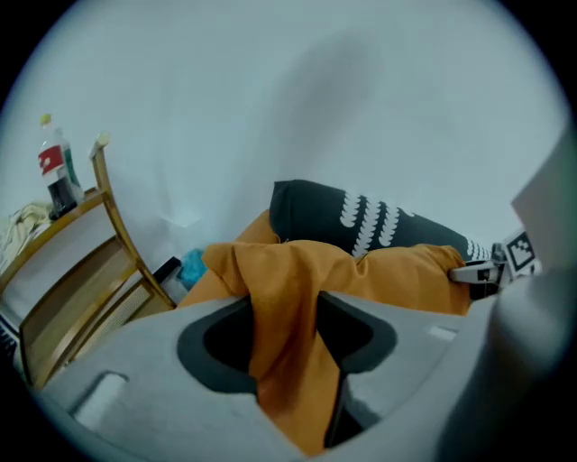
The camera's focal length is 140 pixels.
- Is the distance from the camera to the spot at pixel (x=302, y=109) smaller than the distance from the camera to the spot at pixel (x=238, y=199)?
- Yes
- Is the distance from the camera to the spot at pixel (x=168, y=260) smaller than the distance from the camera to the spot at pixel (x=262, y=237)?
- No
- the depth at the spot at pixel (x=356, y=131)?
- 30.7 centimeters
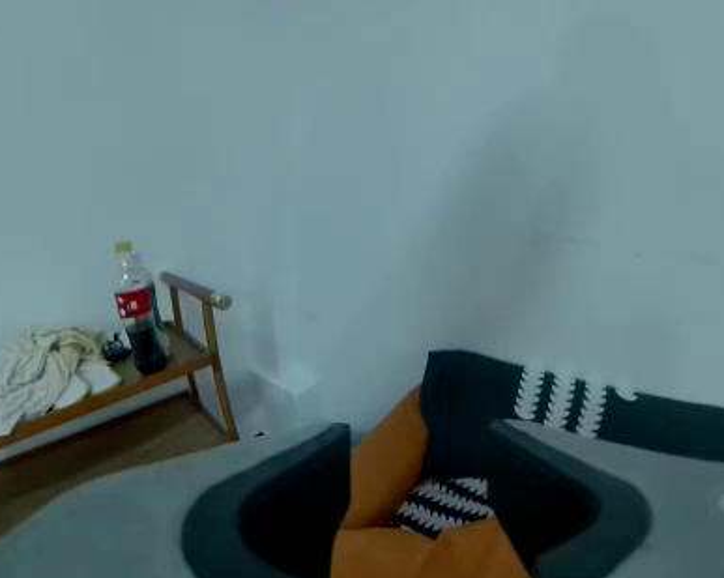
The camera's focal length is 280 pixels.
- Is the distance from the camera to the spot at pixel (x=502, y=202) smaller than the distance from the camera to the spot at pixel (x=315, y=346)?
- Yes
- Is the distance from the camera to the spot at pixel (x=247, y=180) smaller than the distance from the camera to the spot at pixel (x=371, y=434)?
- No
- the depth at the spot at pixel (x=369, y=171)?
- 66.2 centimeters
